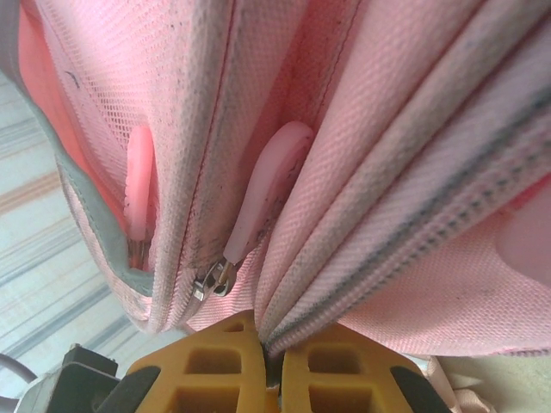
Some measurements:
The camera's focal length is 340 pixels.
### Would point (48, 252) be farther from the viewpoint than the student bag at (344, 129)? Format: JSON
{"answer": true}

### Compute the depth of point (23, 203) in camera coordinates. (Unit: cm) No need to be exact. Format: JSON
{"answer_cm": 59}

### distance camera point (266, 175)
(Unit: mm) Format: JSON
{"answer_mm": 66}

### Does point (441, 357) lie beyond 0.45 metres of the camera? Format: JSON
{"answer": false}

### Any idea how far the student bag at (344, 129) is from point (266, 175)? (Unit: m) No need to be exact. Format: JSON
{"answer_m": 0.02}

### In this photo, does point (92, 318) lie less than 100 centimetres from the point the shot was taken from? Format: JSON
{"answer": true}

